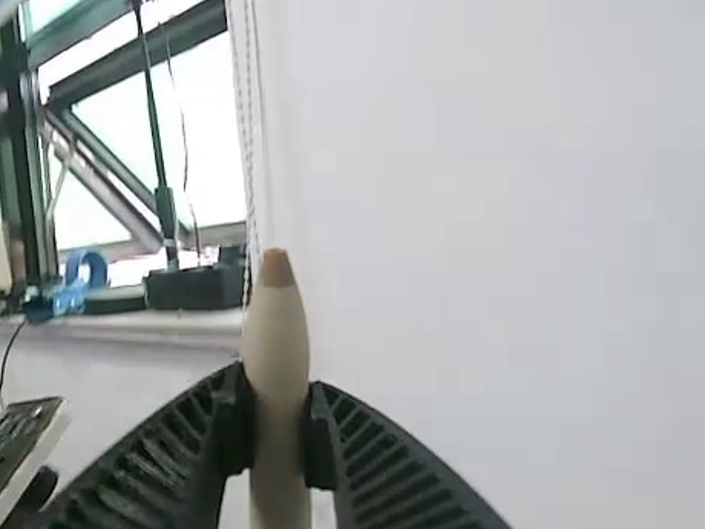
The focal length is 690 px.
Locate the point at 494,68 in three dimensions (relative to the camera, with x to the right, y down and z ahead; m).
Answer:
(0.118, -0.164, 0.579)

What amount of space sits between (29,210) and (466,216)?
1.452 m

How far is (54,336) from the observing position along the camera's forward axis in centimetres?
126.8

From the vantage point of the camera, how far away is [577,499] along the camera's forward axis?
0.559 m

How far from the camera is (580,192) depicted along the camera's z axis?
1.759ft

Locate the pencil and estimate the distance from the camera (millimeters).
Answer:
(278, 341), 123 millimeters

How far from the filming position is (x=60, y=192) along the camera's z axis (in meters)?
1.730

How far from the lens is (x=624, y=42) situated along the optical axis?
1.648 feet

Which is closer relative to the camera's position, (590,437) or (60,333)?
(590,437)

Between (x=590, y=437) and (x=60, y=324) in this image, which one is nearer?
(x=590, y=437)

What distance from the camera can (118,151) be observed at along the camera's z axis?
154.2cm

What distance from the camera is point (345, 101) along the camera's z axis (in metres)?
0.703

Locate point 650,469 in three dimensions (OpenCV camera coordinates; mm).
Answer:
(216, 149, 516)

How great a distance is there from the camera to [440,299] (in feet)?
2.097

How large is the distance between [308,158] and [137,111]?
86.2 cm

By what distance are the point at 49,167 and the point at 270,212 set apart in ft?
3.890

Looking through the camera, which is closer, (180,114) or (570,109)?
(570,109)

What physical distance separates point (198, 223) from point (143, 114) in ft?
1.034
